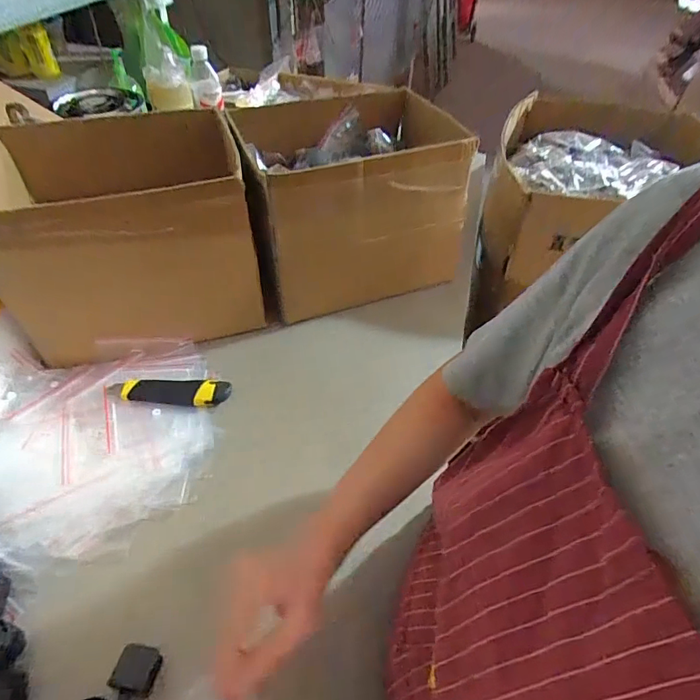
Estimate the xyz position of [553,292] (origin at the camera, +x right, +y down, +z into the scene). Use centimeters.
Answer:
(13.7, -3.9, 31.6)

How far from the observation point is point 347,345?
0.719 meters

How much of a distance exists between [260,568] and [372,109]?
0.708m

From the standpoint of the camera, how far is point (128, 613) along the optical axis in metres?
0.464

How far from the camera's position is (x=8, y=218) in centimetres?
50.1

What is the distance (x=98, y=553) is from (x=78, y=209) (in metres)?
0.376

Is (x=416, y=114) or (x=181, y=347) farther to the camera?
(x=416, y=114)

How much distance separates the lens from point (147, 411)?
60.8 cm

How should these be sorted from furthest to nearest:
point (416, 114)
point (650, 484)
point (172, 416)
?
point (416, 114)
point (172, 416)
point (650, 484)

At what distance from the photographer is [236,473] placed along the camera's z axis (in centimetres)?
56.8

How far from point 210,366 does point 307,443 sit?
187 mm

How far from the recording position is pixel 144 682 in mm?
410

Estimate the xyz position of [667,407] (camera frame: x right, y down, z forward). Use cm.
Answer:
(14.2, 2.5, 20.8)

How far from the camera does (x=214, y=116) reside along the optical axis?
716 mm

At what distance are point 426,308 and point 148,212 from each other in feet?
1.575

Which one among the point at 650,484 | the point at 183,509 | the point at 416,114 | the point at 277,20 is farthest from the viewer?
the point at 277,20

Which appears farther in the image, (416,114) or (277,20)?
(277,20)

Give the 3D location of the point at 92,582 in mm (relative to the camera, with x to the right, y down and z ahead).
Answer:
(-264, 239, 480)

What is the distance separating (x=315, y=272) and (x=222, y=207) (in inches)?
6.92

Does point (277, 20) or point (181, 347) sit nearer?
point (181, 347)

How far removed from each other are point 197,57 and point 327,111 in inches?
19.70

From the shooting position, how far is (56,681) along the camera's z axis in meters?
0.419

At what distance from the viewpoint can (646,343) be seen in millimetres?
225
